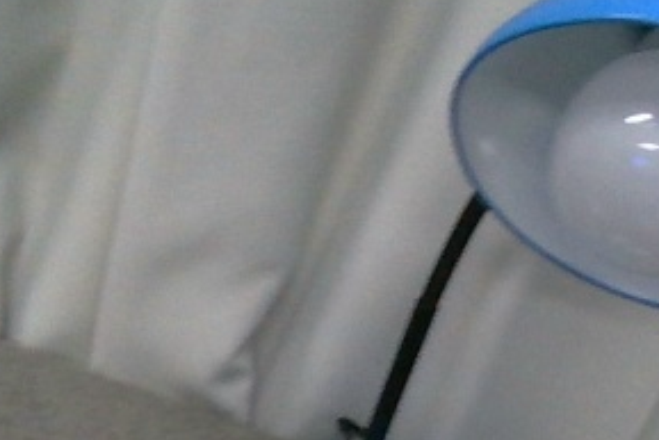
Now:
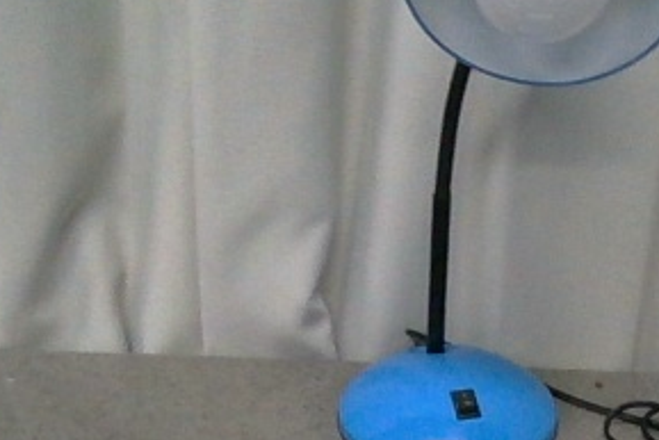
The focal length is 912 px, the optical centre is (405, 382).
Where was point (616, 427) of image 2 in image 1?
out of view
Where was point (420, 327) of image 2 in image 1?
[358, 422]
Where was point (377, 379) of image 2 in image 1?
out of view
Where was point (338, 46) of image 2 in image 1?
[355, 75]
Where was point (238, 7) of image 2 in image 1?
out of view
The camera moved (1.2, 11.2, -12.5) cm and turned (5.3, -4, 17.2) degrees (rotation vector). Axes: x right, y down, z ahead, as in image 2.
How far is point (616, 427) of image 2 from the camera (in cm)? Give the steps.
Same point in image 1: out of view, so can't triangulate
Depth by eye ≈ 59.3 cm
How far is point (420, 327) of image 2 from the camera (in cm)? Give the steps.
Same point in image 1: (358, 422)
Lens distortion: small
Without the rotation = (358, 422) rotated by (-5.3, 4, -17.2) degrees = (447, 509)
Parallax in y = 509 − 327 = 182 px
Pixels from centre = 509 − 382 = 127 px
Depth = (focal length × move down − pixels from centre × move ahead) / parallax = (912 × 11.2 − 127 × (-12.5)) / 182 = (10214.4 − (-1587.5)) / 182 = 11801.9 / 182 = 64.8 cm
